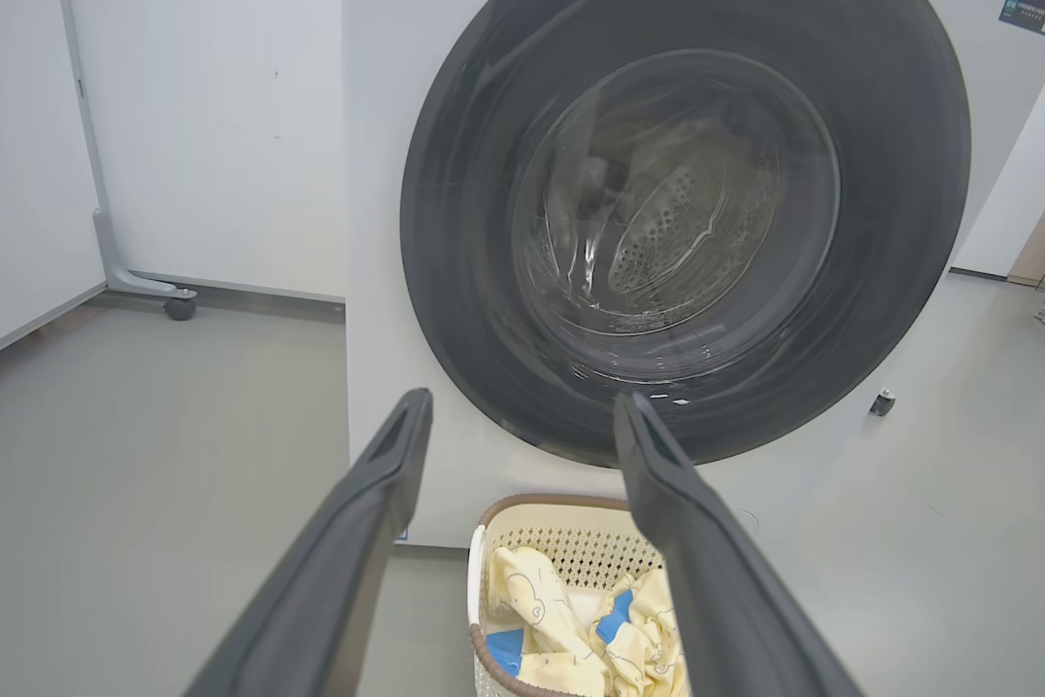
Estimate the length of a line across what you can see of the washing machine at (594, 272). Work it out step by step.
Real span ≈ 53.4 cm
Edges: (348, 272), (944, 272)
Span in pixels = 944 - 348 = 596 px
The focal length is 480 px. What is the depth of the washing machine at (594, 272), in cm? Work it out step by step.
Depth = focal length × real span / span in pixels = 480 × 53.4 / 596 = 43.0 cm
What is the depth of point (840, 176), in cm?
40.6
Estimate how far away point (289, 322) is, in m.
1.132
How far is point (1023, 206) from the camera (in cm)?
279.5
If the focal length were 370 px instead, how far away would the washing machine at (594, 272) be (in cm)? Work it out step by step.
Depth = focal length × real span / span in pixels = 370 × 53.4 / 596 = 33.2 cm
